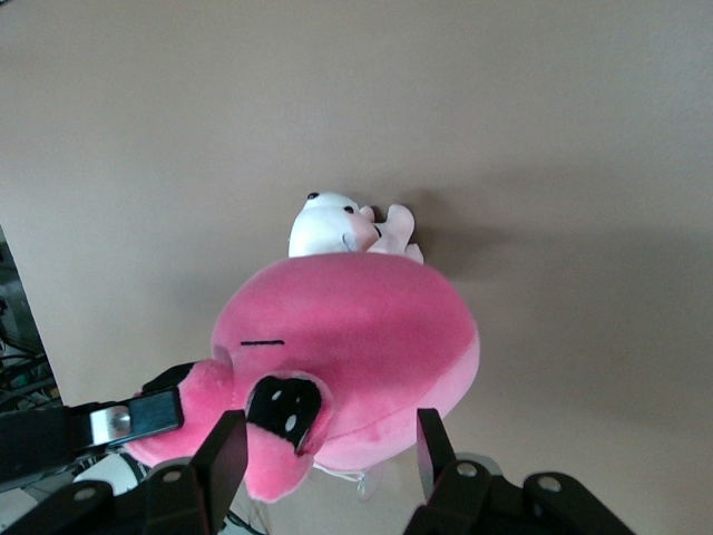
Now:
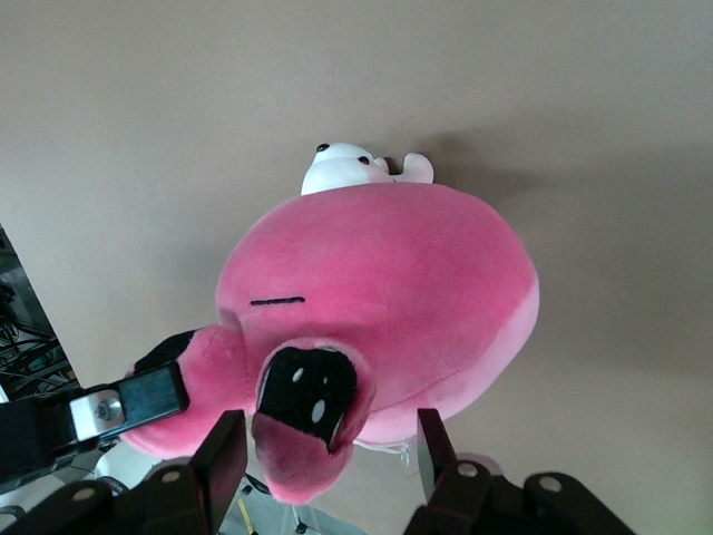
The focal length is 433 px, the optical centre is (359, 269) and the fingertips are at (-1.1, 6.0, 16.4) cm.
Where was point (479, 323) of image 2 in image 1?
[422, 370]
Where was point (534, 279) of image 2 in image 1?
[473, 336]
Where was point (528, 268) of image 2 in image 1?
[469, 327]
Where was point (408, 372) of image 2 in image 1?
[362, 406]
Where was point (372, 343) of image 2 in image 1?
[335, 379]
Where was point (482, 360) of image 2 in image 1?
[424, 401]
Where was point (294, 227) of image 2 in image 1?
[281, 284]
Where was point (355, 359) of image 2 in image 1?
[321, 387]
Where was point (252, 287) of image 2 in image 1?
[243, 330]
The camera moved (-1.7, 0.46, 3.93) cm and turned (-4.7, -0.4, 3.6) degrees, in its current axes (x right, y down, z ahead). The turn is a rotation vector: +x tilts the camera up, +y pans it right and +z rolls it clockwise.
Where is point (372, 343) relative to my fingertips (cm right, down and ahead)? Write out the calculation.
Match in image 1: (335, 379)
Lens distortion: small
Corrected for the turn = (335, 379) rotated by (4.7, 0.4, -3.6) degrees = (344, 343)
Parallax in x = 344 - 372 = -28 px
Pixels from centre = 344 - 359 = -15 px
Depth = (focal length * move right - pixels from centre * move ahead) / parallax = (433 * (-1.7) - (-15) * 3.93) / (-28) = (-736.1 - (-58.95)) / (-28) = -677.15 / (-28) = 24.2 cm
Right of the camera = (x - centre x) * depth / focal length = (372 - 359) * 24.2 / 433 = 0.7 cm
Down from the camera = (y - centre y) * depth / focal length = (343 - 269) * 24.2 / 433 = 4.1 cm
Offset = (right, down, depth) - fingertips = (0.7, 4.1, 24.2) - (-1.1, 6.0, 16.4) = (1.8, -1.9, 7.8) cm
Between the fingers? no
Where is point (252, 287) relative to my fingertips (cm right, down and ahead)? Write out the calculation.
Match in image 1: (243, 330)
Lens distortion: too large to triangulate
Depth ≈ 19.0 cm
Right of the camera = (x - centre x) * depth / focal length = (252 - 359) * 19.0 / 433 = -4.7 cm
Down from the camera = (y - centre y) * depth / focal length = (287 - 269) * 19.0 / 433 = 0.8 cm
Offset = (right, down, depth) - fingertips = (-4.7, 0.8, 19.0) - (-1.1, 6.0, 16.4) = (-3.6, -5.2, 2.6) cm
Between the fingers? no
